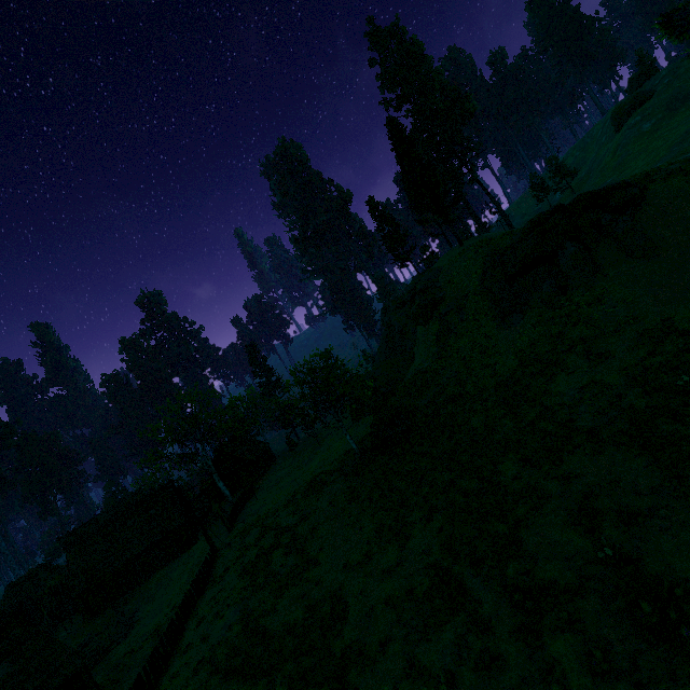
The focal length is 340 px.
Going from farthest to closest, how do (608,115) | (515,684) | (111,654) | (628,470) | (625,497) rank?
(608,115), (111,654), (628,470), (625,497), (515,684)

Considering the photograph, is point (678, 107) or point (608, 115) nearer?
point (678, 107)

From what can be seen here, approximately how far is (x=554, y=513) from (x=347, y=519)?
46.1 ft

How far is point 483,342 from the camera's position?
2969 cm

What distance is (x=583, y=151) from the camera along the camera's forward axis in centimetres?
7319

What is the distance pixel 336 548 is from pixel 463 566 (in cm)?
976

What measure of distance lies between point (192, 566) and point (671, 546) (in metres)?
37.3

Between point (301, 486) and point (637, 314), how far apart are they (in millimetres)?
31645

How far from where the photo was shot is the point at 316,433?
65.6 metres

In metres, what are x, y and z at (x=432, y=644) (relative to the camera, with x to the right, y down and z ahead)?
(3.06, 10.43, 12.03)

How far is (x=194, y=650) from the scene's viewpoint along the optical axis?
64.0 feet

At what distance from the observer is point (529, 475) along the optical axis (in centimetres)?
1555

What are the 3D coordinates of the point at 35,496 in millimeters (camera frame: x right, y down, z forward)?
(-69292, 33863, 77125)

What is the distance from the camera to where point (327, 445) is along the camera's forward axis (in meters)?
47.6

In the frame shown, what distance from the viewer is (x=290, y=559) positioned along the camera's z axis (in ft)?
75.5

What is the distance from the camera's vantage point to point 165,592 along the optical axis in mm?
34969

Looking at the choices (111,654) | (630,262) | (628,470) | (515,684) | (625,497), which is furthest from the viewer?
(111,654)

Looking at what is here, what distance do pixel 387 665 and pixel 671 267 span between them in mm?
24464

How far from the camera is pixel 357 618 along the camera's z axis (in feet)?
50.9

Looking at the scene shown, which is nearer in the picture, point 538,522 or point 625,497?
point 625,497

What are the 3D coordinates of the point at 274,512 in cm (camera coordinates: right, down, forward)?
(-686, 1628, 3350)

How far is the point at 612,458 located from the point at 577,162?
273ft

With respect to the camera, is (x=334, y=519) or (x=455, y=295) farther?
(x=455, y=295)
